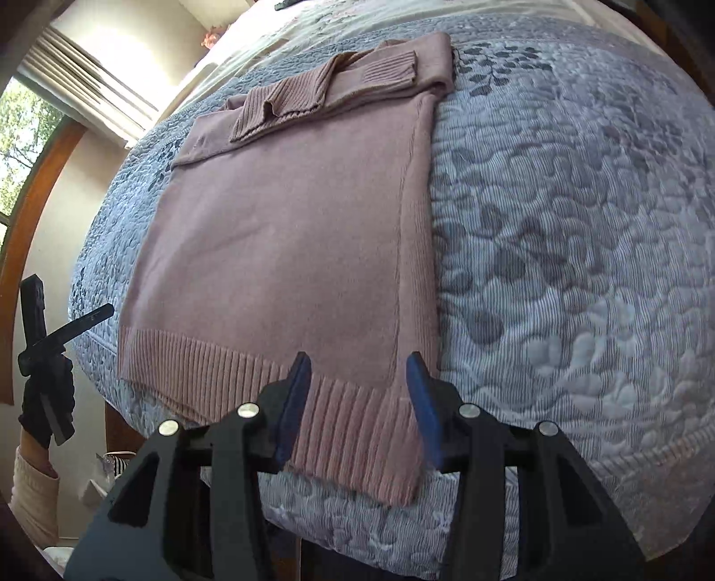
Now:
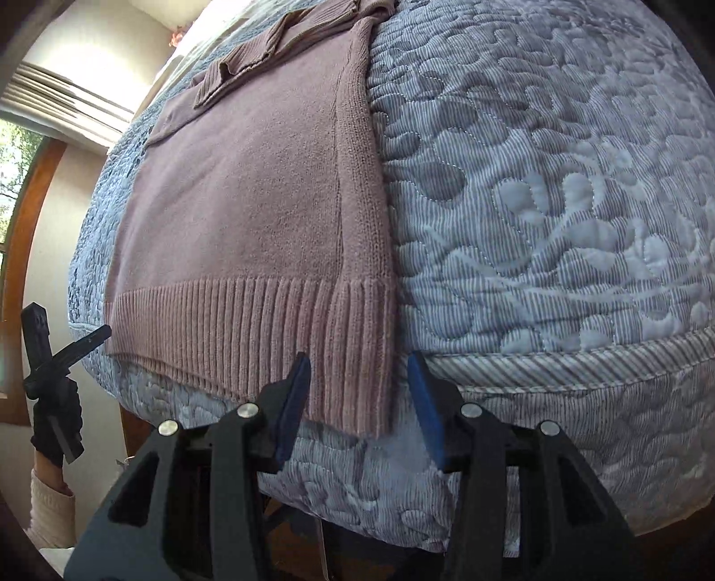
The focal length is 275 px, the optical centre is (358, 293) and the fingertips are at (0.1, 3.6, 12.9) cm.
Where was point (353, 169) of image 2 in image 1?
[414, 304]
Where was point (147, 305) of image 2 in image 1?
[176, 352]
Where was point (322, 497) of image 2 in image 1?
[347, 539]
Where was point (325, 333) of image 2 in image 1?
[373, 430]
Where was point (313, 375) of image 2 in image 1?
[357, 457]
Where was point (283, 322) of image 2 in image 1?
[335, 415]
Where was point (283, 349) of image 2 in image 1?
[334, 437]
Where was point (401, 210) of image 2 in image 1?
[447, 343]
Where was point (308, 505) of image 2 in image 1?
[329, 542]
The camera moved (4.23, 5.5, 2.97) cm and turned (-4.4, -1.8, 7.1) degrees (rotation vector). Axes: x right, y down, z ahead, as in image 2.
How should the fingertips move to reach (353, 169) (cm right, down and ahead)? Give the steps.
In image 1: (414, 304)
Lens distortion: too large to triangulate
Estimated depth ≈ 13.9 cm
Right of the camera ≈ -0.3 cm
Down from the camera ≈ -6.8 cm
From the fingertips = (right, down, depth) − fingertips = (-0.3, -6.8, 13.9) − (0.1, 3.6, 12.9) = (-0.4, -10.4, 1.0) cm
Between the fingers? no
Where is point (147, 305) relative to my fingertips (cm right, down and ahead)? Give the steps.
In image 1: (176, 352)
Lens distortion: too large to triangulate
Estimated depth ≈ 22.7 cm
Right of the camera ≈ -22.4 cm
Down from the camera ≈ 1.3 cm
From the fingertips = (right, down, depth) − fingertips = (-22.4, 1.3, 22.7) − (0.1, 3.6, 12.9) = (-22.5, -2.3, 9.8) cm
Between the fingers? no
